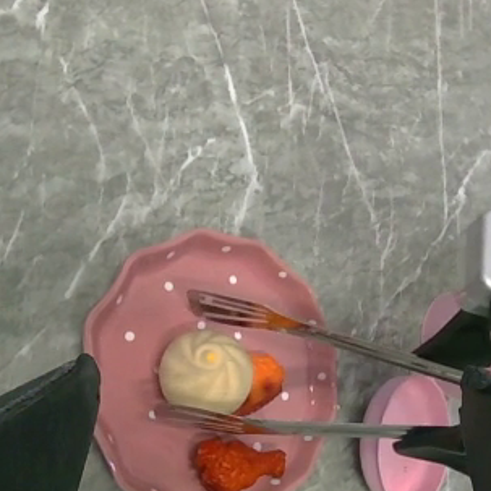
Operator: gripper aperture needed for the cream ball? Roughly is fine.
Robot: 2 in
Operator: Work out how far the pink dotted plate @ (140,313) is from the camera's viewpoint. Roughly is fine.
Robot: 16 in
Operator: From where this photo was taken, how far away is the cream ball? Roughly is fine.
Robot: 15 in
